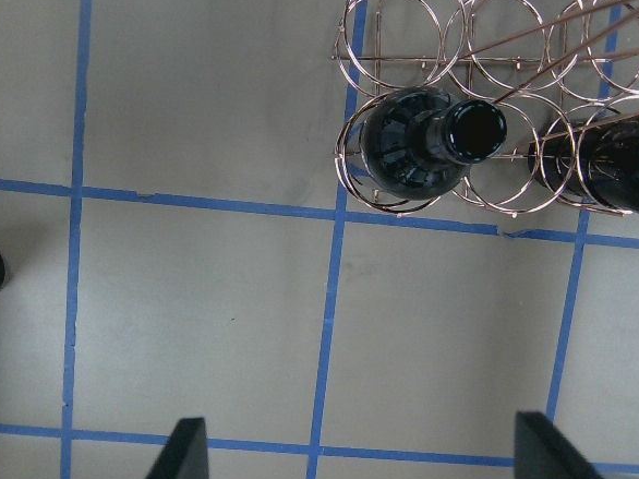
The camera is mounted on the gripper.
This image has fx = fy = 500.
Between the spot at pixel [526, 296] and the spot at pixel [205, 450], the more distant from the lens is the spot at pixel [526, 296].
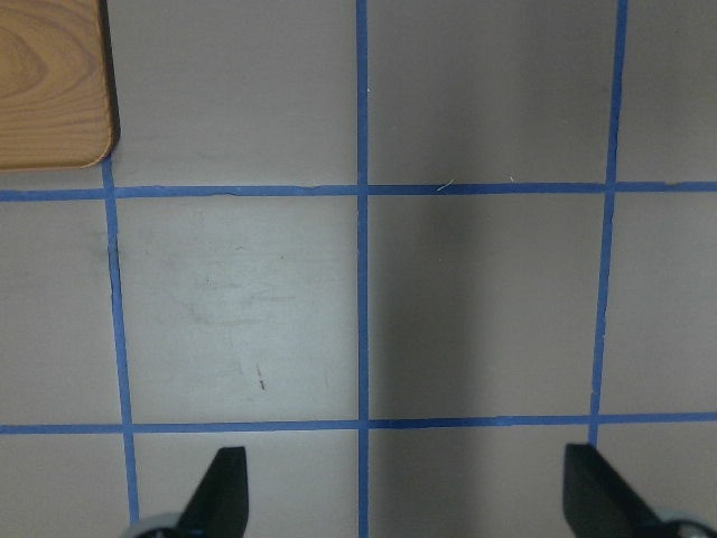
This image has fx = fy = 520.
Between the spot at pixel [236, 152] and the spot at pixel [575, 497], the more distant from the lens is the spot at pixel [236, 152].
